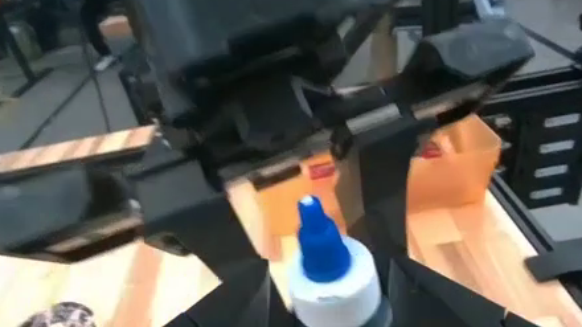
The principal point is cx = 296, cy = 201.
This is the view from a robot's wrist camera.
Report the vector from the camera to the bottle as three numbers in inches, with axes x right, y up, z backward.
(0.5, -1.1, -4.6)
